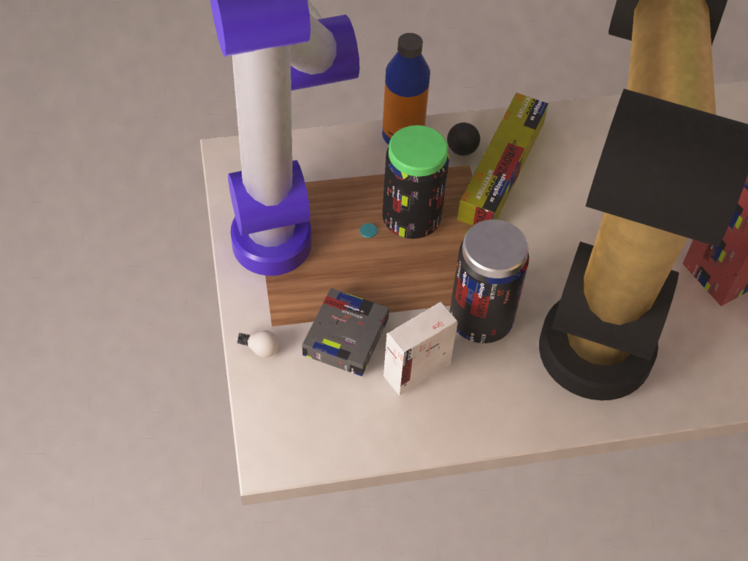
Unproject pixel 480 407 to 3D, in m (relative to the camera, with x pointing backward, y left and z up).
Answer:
(-1.282, -0.119, -0.143)

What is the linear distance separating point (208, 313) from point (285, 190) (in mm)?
885

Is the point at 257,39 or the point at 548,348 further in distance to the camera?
the point at 548,348

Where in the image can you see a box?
[419,348]

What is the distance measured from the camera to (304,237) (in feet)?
4.47

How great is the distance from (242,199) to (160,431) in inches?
32.18

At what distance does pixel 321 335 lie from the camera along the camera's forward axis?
1.30 m

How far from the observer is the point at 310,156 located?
1481mm

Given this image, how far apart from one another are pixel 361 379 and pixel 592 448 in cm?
26.9

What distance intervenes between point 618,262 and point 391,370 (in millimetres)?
325

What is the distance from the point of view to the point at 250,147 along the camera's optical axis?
1.20m

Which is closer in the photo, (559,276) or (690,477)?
(559,276)

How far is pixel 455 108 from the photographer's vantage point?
7.984ft

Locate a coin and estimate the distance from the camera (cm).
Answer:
(368, 230), 141.4 cm

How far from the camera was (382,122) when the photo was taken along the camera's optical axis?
1519mm

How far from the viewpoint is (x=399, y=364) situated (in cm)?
123.5

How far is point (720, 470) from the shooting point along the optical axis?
197.5 centimetres

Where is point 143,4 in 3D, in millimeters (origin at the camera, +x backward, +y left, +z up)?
(-2582, 521, 623)

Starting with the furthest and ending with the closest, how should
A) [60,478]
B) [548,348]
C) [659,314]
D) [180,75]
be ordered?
[180,75] > [60,478] > [548,348] > [659,314]
